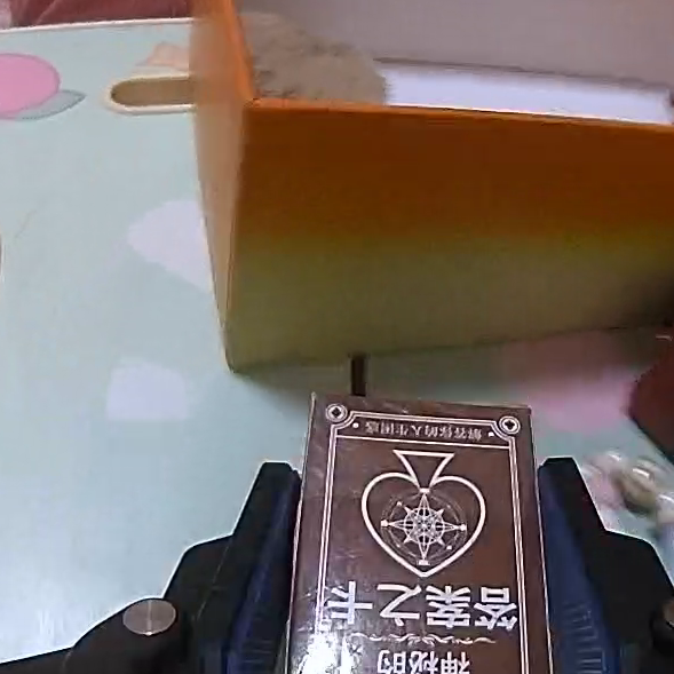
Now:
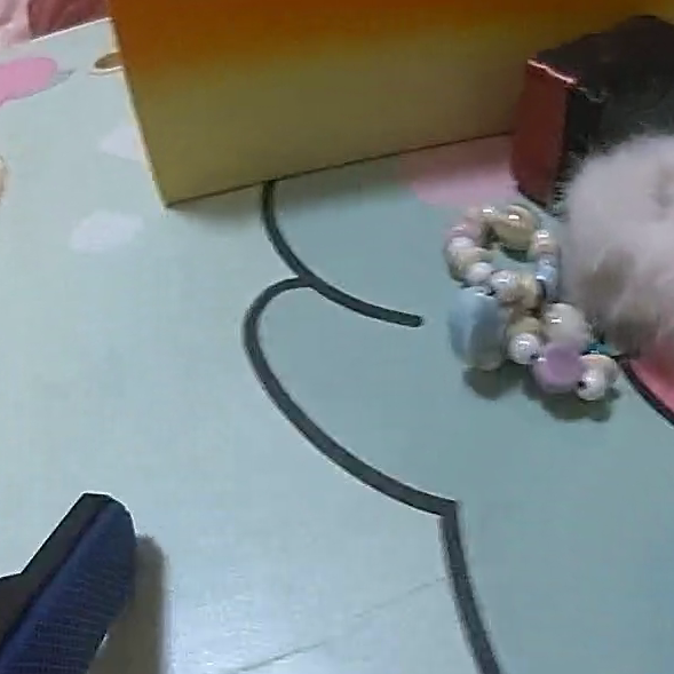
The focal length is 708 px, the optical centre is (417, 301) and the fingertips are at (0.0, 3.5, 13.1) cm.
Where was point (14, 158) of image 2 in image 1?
[9, 224]
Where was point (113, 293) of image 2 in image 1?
[171, 498]
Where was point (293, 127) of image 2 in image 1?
[406, 307]
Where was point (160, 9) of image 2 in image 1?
[308, 168]
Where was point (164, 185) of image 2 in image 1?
[233, 343]
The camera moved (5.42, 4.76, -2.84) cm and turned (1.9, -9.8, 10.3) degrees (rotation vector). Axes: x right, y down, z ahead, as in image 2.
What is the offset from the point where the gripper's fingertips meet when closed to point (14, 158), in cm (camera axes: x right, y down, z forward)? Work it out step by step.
Same point in image 1: (9, 224)
Lens distortion: too large to triangulate
Estimated depth ≈ 19.4 cm
Right of the camera ≈ -12.7 cm
Down from the camera ≈ -4.5 cm
From the fingertips = (right, down, depth) - fingertips = (-12.7, -4.5, 19.4) - (0.0, 3.5, 13.1) = (-12.7, -8.0, 6.3) cm
Would the fingertips close on that exact spot? no
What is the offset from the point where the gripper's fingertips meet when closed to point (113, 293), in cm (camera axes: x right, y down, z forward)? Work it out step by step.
Same point in image 1: (171, 498)
Lens distortion: noticeable, but triangulation still works here
Without the rotation = (171, 498) rotated by (-1.9, 9.8, -10.3) degrees = (337, 544)
Shift in y = 544 - 293 = 251 px
Pixels from centre = 544 - 301 = 243 px
Depth = (focal length · move down - pixels from centre · move ahead) / shift = (708 · 4.76 - 243 · (-2.84)) / 251 = (3370.08 - (-690.12)) / 251 = 4060.2 / 251 = 16.2 cm
Right of the camera ≈ -7.4 cm
Down from the camera ≈ -0.2 cm
From the fingertips = (right, down, depth) - fingertips = (-7.4, -0.2, 16.2) - (0.0, 3.5, 13.1) = (-7.4, -3.7, 3.1) cm
Would the fingertips close on that exact spot? no
